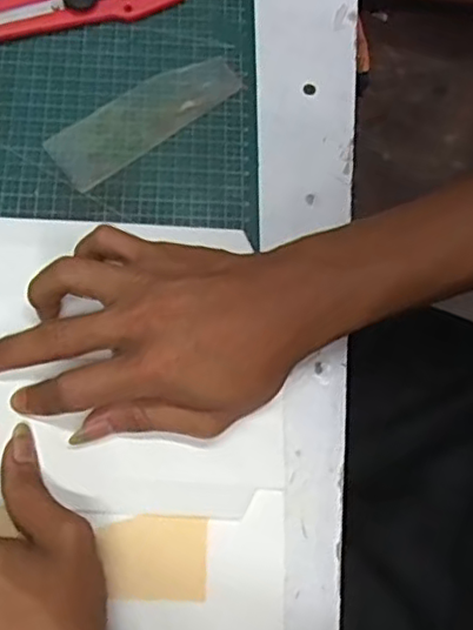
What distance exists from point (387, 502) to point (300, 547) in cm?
13.5

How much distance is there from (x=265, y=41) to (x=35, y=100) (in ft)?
0.501

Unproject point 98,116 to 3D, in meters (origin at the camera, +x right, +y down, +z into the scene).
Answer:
(-0.084, -0.121, 0.399)

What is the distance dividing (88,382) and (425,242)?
0.581 feet

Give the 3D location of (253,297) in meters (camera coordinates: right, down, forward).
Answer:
(0.008, -0.009, 0.332)

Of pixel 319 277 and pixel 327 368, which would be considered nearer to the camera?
pixel 319 277

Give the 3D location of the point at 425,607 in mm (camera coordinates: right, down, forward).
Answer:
(110, 171, 432)

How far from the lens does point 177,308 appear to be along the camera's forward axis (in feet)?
1.066

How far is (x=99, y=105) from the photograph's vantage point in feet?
1.318

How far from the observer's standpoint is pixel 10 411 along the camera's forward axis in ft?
1.135

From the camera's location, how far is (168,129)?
0.401 meters

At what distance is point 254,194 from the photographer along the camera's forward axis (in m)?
0.398

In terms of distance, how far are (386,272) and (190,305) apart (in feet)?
0.324

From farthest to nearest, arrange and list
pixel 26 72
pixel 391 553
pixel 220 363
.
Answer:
pixel 391 553 → pixel 26 72 → pixel 220 363

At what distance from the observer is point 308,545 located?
0.355m

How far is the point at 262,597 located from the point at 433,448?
0.180 meters

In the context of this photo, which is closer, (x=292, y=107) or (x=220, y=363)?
(x=220, y=363)

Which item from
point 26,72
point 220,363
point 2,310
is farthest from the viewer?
point 26,72

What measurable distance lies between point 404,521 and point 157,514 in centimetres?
19.1

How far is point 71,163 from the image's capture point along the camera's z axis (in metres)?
0.389

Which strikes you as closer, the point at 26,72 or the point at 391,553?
the point at 26,72

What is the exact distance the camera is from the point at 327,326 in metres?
0.341

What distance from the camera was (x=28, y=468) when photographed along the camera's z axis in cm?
33.2
